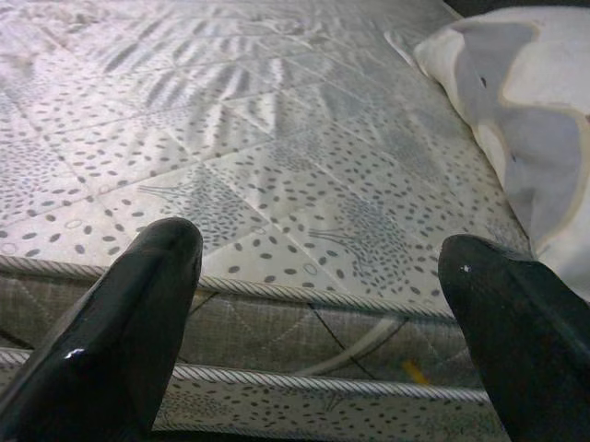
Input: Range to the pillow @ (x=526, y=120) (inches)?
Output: The camera is 15.2in from the pillow @ (x=526, y=120).
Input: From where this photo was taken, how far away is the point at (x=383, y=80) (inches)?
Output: Roughly 23.9in from the viewpoint.
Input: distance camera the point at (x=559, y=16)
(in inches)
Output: 18.4in, roughly.
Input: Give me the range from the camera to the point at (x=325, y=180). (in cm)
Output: The depth is 35.7cm.
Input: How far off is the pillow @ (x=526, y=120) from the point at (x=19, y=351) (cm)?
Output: approx 48.1cm
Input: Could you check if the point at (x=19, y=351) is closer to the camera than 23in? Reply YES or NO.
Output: YES
